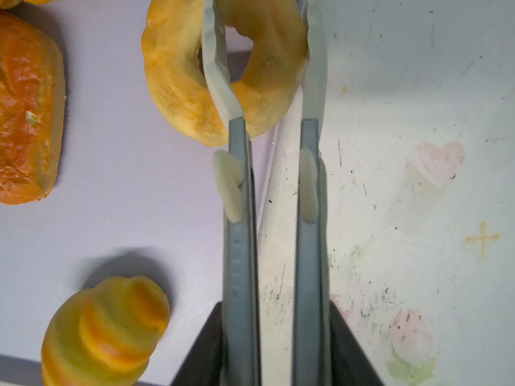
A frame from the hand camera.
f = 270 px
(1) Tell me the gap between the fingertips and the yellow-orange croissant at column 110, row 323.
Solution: 13.1cm
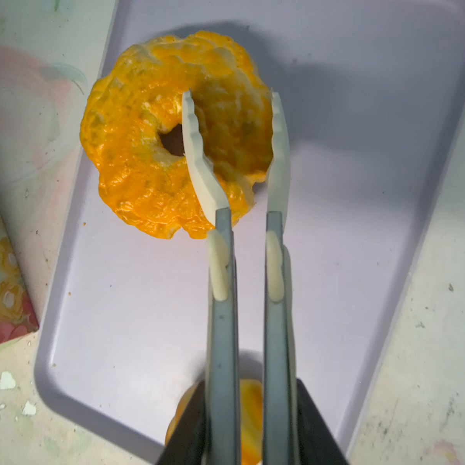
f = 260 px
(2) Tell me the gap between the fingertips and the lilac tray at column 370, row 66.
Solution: 21.3cm
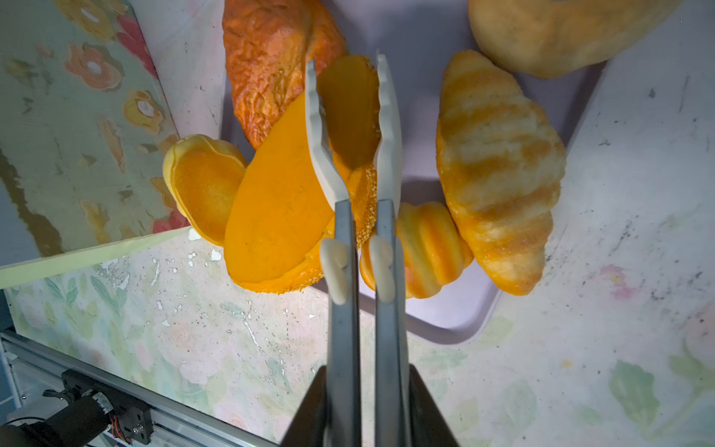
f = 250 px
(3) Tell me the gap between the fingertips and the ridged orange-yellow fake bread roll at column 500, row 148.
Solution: 12.4cm
